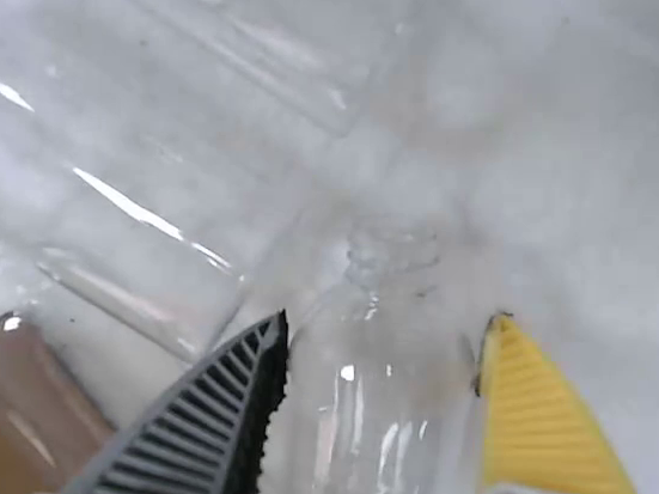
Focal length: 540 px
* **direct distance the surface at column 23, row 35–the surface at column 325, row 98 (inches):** 3
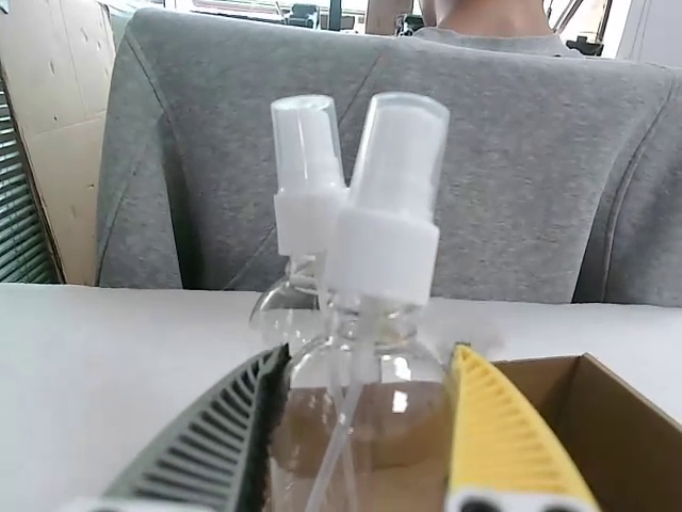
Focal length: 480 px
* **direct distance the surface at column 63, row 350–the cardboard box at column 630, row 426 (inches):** 11
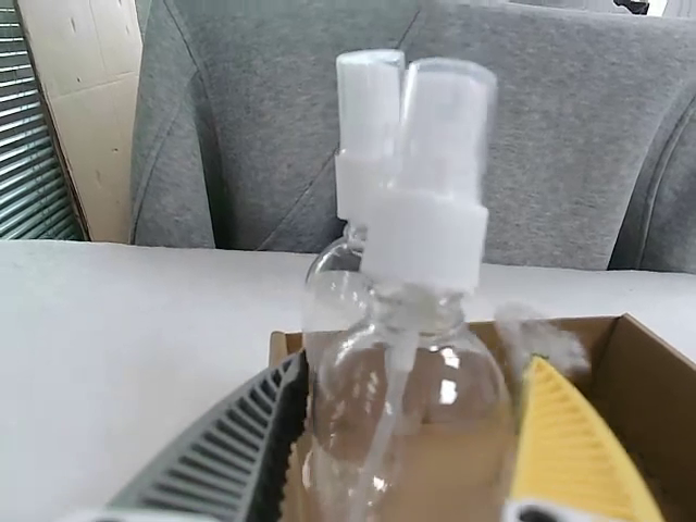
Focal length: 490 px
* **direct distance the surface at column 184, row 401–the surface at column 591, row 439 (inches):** 7
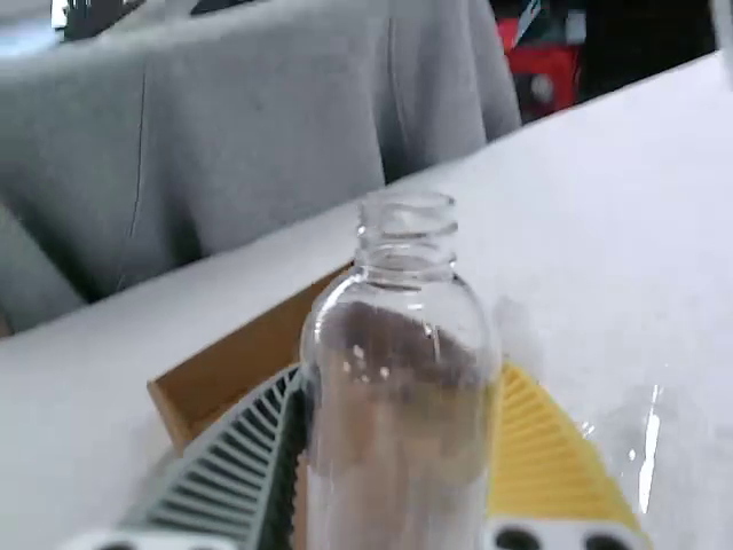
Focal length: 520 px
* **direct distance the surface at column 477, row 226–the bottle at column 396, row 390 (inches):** 14
